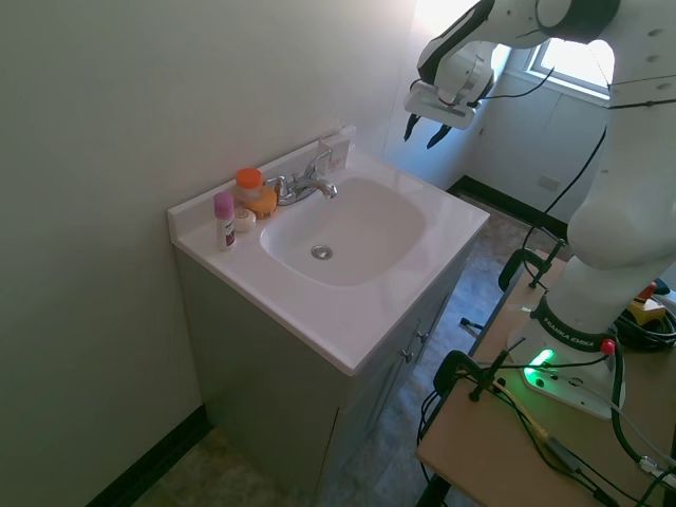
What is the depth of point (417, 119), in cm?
116.4
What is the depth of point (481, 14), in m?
0.775
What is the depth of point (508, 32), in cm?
75.8
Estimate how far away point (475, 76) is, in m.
0.937
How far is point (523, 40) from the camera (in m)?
0.759
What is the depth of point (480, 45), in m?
0.954
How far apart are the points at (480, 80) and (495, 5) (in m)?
0.192
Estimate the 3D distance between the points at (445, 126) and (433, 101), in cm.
9.3
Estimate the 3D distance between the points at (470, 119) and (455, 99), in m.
0.097
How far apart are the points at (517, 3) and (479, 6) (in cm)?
8.4
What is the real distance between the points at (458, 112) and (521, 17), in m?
0.416
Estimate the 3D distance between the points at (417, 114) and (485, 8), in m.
0.384
